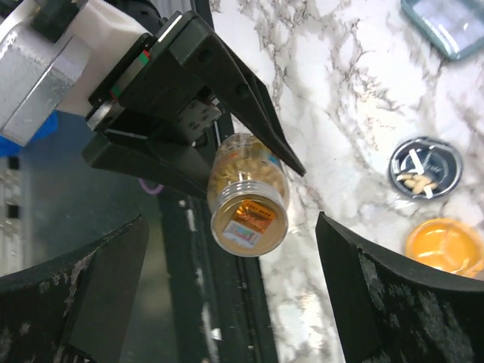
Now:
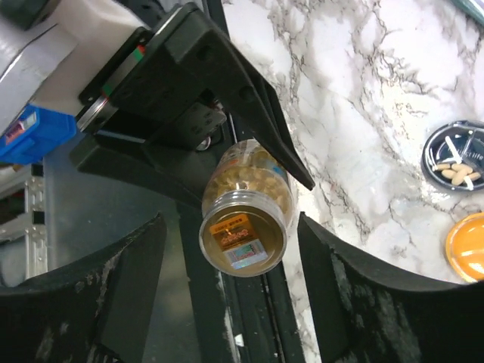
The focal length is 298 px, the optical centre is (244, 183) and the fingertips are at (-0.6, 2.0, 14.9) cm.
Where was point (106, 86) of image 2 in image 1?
[114, 88]
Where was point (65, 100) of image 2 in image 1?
[77, 103]
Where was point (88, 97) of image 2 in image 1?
[97, 98]
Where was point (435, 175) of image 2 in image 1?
[399, 184]
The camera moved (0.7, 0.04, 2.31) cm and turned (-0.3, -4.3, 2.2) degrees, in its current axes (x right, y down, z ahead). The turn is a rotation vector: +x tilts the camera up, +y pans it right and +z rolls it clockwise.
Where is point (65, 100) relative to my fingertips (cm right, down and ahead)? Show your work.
Match in image 1: (77, 103)
Lens distortion: small
With the camera's turn undone = (77, 103) rotated by (0.3, 4.3, -2.2) degrees = (102, 110)
Parallax in x = 102 − 65 = 37 px
Pixels from centre = 102 − 244 = -142 px
Depth = (focal length × move right − pixels from centre × move ahead) ÷ parallax = (298 × 0.7 − (-142) × 2.31) ÷ 37 = (208.6 − (-328.02)) ÷ 37 = 536.62 ÷ 37 = 14.5 cm
Right of the camera = (x − centre x) × depth ÷ focal length = (65 − 244) × 14.5 ÷ 298 = -8.7 cm
Down from the camera = (y − centre y) × depth ÷ focal length = (100 − 183) × 14.5 ÷ 298 = -4.0 cm
Offset = (right, down, depth) − fingertips = (-8.7, -4.0, 14.5) − (-0.6, 2.0, 14.9) = (-8.1, -6.0, -0.4) cm
Between the fingers? no
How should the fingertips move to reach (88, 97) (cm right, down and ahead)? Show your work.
Match in image 1: (97, 98)
Lens distortion: small
With the camera's turn undone = (97, 98) rotated by (0.3, 4.3, -2.2) degrees = (121, 104)
Parallax in x = 121 − 88 = 33 px
Pixels from centre = 121 − 244 = -123 px
Depth = (focal length × move right − pixels from centre × move ahead) ÷ parallax = (298 × 0.7 − (-123) × 2.31) ÷ 33 = (208.6 − (-284.13)) ÷ 33 = 492.73 ÷ 33 = 14.9 cm
Right of the camera = (x − centre x) × depth ÷ focal length = (88 − 244) × 14.9 ÷ 298 = -7.8 cm
Down from the camera = (y − centre y) × depth ÷ focal length = (97 − 183) × 14.9 ÷ 298 = -4.3 cm
Offset = (right, down, depth) − fingertips = (-7.8, -4.3, 14.9) − (-0.6, 2.0, 14.9) = (-7.2, -6.3, 0.0) cm
Between the fingers? no
